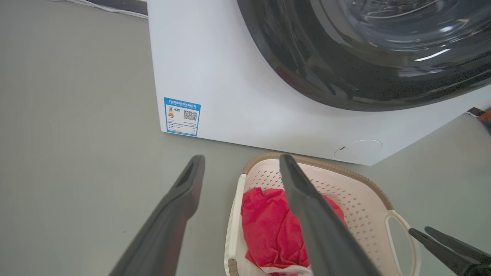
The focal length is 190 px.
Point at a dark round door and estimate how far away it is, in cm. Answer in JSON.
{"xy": [345, 57], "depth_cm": 27.5}
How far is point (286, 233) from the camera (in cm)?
37.1
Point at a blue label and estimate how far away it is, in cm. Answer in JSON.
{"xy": [182, 116], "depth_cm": 42.1}
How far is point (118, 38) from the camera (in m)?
0.574
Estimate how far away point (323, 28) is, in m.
0.249
